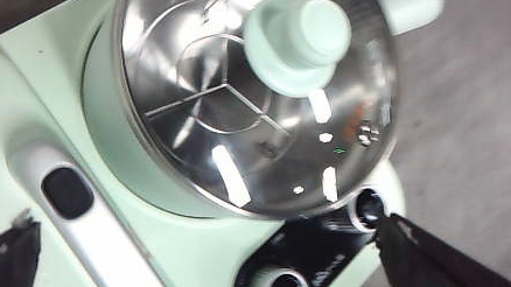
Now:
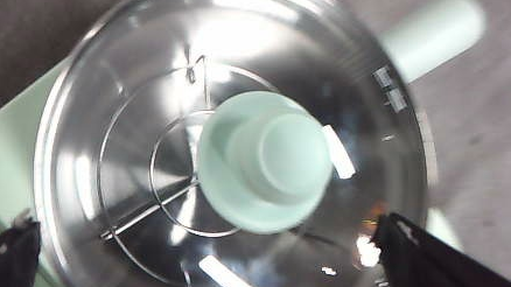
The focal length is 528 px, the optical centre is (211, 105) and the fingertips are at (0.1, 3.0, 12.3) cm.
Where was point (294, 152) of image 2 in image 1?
[323, 28]
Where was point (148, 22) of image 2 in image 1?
out of view
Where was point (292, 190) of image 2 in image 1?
[319, 54]
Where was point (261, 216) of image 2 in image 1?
[289, 81]
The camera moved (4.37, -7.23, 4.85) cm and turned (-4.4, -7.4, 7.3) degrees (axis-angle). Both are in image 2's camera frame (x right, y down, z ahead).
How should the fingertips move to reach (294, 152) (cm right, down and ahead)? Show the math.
Same point in image 1: (323, 28)
Lens distortion: small
With the camera's turn undone = (323, 28) rotated by (4.4, 7.4, -7.3) degrees = (385, -36)
Disparity in y = -36 - 152 = -188 px
Pixels from centre = -36 - 105 = -141 px
Depth = (focal length * move down - pixels from centre * move ahead) / disparity = (528 * (-7.23) - (-141) * 4.85) / (-188) = (-3817.44 - (-683.85)) / (-188) = -3133.59 / (-188) = 16.7 cm
Right of the camera = (x - centre x) * depth / focal length = (294 - 211) * 16.7 / 528 = 2.6 cm
Down from the camera = (y - centre y) * depth / focal length = (152 - 105) * 16.7 / 528 = 1.5 cm
From the fingertips = (right, down, depth) - fingertips = (2.6, 1.5, 16.7) - (0.1, 3.0, 12.3) = (2.5, -1.5, 4.4) cm
Between the fingers? no
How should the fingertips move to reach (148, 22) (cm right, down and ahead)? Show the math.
Same point in image 1: out of view, so can't triangulate
Depth by eye ≈ 21.4 cm
Right of the camera = (x - centre x) * depth / focal length = (148 - 211) * 21.4 / 528 = -2.6 cm
Down from the camera = (y - centre y) * depth / focal length = (22 - 105) * 21.4 / 528 = -3.4 cm
From the fingertips = (right, down, depth) - fingertips = (-2.6, -3.4, 21.4) - (0.1, 3.0, 12.3) = (-2.7, -6.4, 9.1) cm
Between the fingers? no
